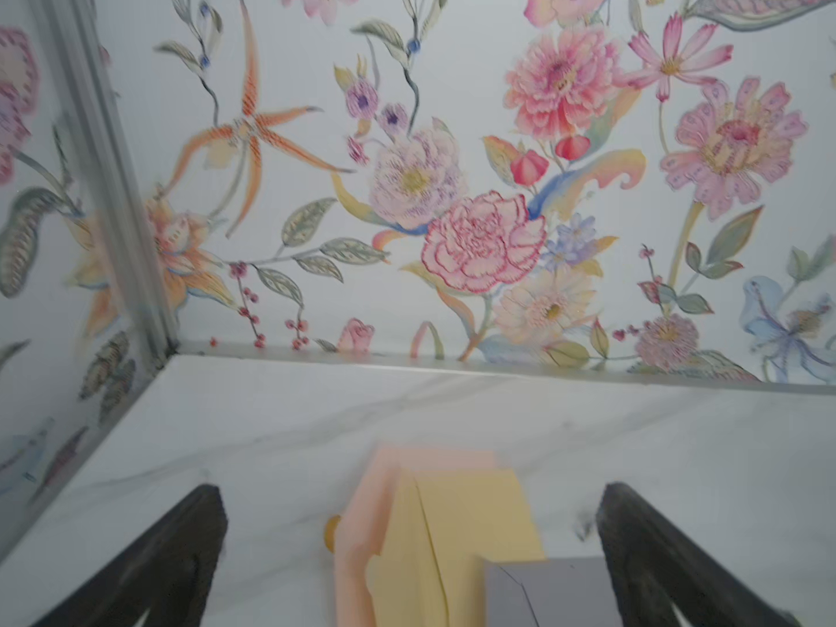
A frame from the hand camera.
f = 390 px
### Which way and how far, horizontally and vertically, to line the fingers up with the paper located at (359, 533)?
left 1.7 inches, then down 8.4 inches

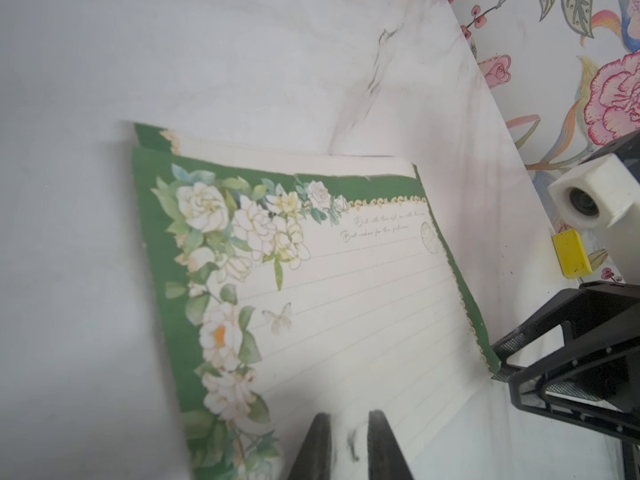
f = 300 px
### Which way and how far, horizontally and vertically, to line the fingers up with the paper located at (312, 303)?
left 0.6 inches, then up 0.9 inches

